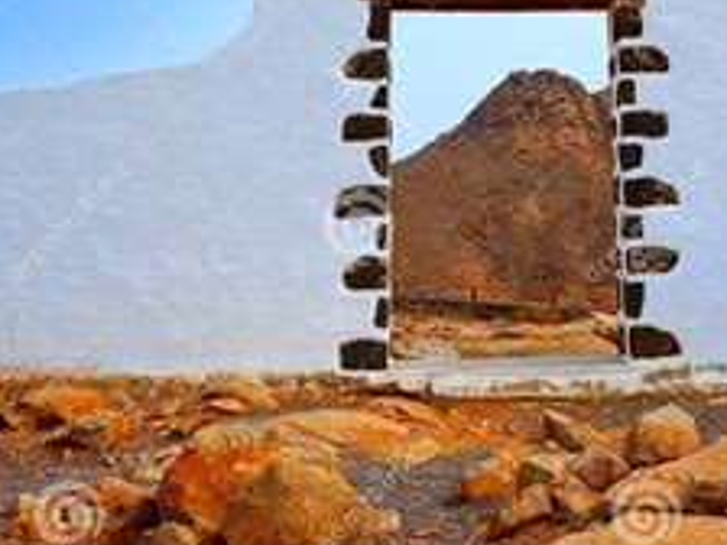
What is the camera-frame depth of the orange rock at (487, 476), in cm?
657.4
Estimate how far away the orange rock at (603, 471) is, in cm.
657.8
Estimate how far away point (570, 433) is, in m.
8.008
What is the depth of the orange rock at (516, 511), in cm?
601.2
